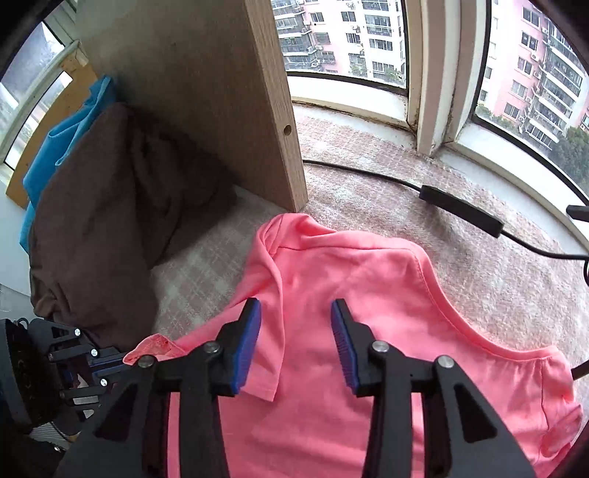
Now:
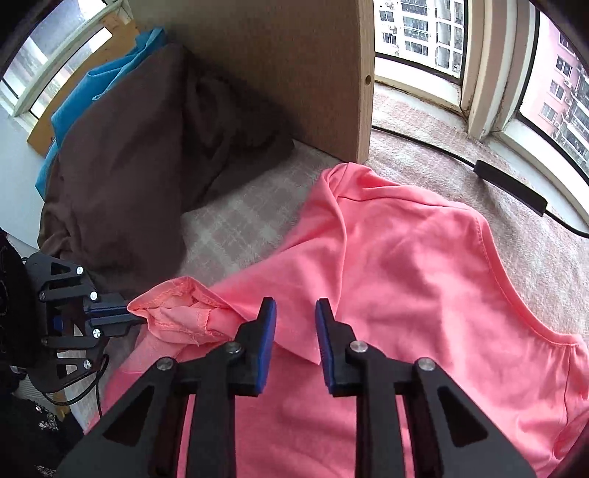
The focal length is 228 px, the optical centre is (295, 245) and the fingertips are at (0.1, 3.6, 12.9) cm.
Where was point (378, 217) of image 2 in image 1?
[313, 268]
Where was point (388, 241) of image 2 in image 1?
[323, 291]
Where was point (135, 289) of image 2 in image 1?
[123, 343]
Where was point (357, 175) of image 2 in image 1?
[294, 224]
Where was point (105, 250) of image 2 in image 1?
[91, 311]
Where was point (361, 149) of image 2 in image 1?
[296, 195]
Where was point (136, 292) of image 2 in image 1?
[126, 345]
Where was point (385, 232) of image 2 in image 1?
[321, 282]
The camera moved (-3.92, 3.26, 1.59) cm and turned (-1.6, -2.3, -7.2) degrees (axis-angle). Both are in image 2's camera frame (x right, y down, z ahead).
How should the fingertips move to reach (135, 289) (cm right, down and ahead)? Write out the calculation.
Match in image 1: (123, 343)
Lens distortion: too large to triangulate
Depth by eye ≈ 13.3 cm
Right of the camera ≈ -11.6 cm
Down from the camera ≈ 3.2 cm
From the fingertips = (right, down, depth) − fingertips = (-11.6, 3.2, 13.3) − (0.1, 3.6, 12.9) = (-11.7, -0.4, 0.4) cm
Would the fingertips close on that exact spot? no
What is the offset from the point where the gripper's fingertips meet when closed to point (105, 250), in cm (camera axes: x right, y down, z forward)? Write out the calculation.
Match in image 1: (91, 311)
Lens distortion: too large to triangulate
Depth by eye ≈ 11.5 cm
Right of the camera ≈ -13.0 cm
Down from the camera ≈ 0.4 cm
From the fingertips = (right, down, depth) − fingertips = (-13.0, 0.4, 11.5) − (0.1, 3.6, 12.9) = (-13.1, -3.2, -1.4) cm
Would the fingertips close on that exact spot? no
